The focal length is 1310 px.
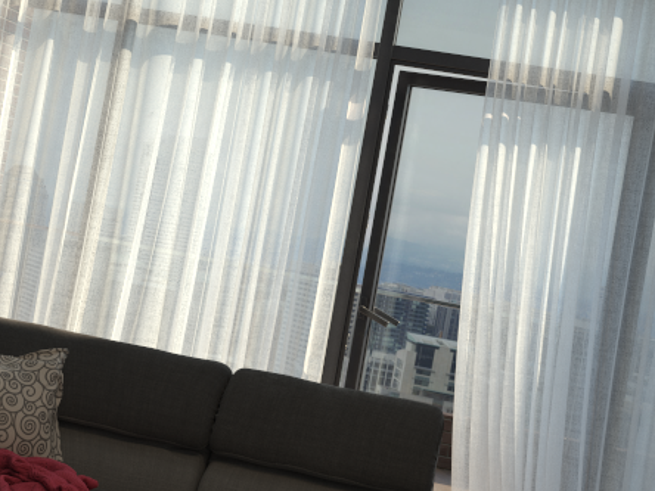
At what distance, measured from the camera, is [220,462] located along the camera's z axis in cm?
384

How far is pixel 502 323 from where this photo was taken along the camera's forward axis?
529 centimetres

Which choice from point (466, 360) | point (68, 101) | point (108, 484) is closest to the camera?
point (108, 484)

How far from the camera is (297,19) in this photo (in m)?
5.49

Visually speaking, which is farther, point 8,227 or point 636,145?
point 8,227

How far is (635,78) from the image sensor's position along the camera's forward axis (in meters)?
5.39

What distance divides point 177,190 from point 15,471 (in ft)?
7.72

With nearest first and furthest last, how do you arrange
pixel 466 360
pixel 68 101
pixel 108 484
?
pixel 108 484 < pixel 466 360 < pixel 68 101

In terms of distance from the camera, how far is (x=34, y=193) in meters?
5.60

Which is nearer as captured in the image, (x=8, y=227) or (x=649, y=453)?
(x=649, y=453)

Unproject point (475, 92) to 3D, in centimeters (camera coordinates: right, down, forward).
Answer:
(65, -67, 576)

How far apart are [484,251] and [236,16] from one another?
4.91 ft

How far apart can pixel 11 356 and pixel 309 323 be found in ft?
6.37

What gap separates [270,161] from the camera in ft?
18.5

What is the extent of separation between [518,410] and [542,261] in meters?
0.59

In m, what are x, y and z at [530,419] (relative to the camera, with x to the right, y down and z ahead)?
(0.78, 0.67, 5.21)

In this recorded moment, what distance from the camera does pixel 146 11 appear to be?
18.2ft

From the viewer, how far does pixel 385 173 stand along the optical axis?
19.3ft

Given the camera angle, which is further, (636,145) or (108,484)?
(636,145)

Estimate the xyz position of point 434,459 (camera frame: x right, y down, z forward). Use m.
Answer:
(0.30, 0.60, 3.79)

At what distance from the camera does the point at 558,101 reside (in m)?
5.30

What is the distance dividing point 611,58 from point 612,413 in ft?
4.73

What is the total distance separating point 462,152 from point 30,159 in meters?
1.92
